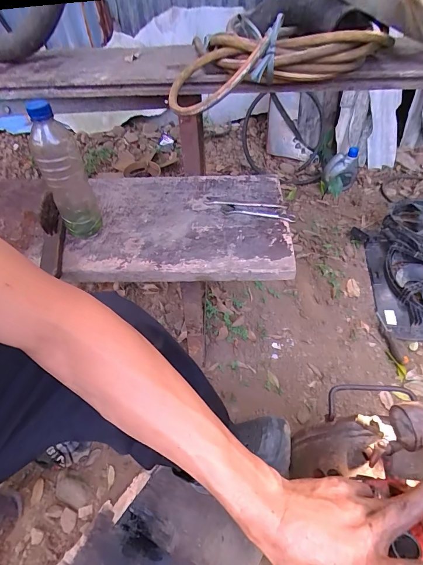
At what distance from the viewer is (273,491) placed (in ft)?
0.956

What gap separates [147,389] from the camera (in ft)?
0.914

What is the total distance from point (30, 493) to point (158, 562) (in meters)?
0.312

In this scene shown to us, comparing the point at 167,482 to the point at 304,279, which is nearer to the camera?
the point at 167,482

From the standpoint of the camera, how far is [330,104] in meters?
1.407

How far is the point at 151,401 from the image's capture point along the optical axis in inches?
10.97

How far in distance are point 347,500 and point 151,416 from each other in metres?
0.185

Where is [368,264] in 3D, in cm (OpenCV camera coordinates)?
(54.0, -6.1, 113.7)

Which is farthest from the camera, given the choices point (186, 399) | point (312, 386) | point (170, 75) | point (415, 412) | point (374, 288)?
point (374, 288)

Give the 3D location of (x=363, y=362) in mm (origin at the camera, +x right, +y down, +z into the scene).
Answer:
(410, 215, 888)

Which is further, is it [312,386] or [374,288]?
[374,288]

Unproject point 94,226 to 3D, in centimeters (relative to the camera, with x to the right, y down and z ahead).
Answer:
(-21.8, -10.5, 61.3)

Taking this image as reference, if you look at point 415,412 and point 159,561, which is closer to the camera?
point 415,412

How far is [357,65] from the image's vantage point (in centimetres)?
49.3

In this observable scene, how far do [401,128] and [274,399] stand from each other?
61.30 inches

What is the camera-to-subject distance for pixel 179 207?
0.652 metres

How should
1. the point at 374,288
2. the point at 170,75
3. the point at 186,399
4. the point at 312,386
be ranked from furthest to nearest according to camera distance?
the point at 374,288, the point at 312,386, the point at 170,75, the point at 186,399

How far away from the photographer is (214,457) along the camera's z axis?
28.3 centimetres

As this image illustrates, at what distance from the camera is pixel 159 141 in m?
1.513

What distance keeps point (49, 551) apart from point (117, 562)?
14.1 cm

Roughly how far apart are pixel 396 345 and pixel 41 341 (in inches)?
36.20

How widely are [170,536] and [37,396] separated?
0.478m

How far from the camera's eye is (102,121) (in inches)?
62.11
